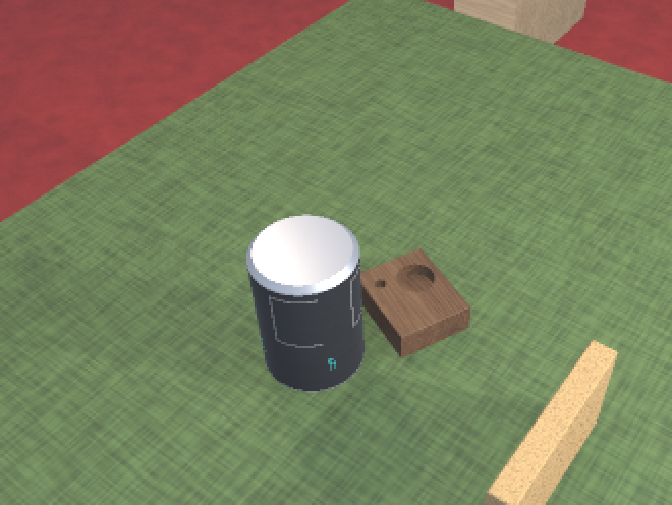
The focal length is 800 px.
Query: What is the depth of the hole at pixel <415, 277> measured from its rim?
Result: 1.2 cm.
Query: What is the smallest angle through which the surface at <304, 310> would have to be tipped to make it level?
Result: 90°.
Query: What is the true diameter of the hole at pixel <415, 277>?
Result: 3.0 cm.
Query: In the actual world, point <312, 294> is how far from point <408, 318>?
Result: 11.3 cm.
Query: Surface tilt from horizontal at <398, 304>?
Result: 0°.
